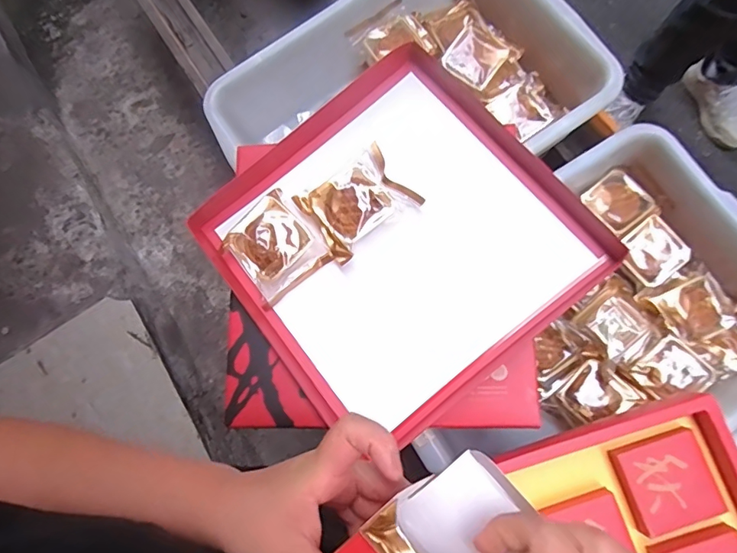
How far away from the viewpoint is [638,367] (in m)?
0.650

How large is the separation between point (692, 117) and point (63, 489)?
5.610 feet

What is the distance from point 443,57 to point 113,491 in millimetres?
700

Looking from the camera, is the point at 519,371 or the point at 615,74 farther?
the point at 615,74

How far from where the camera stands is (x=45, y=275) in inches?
45.61

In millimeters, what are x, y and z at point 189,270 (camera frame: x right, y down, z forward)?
(-474, -15, 1281)

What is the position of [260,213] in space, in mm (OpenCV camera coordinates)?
(-128, -75, 575)

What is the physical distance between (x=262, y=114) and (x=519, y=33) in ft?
1.441

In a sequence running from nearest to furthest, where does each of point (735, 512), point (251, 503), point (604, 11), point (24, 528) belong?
1. point (24, 528)
2. point (251, 503)
3. point (735, 512)
4. point (604, 11)

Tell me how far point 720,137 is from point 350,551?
5.208 ft

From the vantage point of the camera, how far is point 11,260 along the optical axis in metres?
1.188

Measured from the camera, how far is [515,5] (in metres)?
0.775

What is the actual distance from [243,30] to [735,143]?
1.470m

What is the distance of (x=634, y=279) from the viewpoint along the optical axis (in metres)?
0.693

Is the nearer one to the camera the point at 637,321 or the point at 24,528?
the point at 24,528

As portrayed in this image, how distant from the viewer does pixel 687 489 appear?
1.652 feet

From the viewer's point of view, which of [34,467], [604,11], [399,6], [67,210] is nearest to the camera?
[34,467]

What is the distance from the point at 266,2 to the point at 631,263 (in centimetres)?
135.7

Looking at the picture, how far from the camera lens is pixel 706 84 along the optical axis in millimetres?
1352

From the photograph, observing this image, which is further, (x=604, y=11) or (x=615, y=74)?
(x=604, y=11)

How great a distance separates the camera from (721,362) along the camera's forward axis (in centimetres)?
64.2

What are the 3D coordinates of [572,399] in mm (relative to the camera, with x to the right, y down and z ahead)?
(270, 163, 643)

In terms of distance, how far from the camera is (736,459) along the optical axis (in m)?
0.501
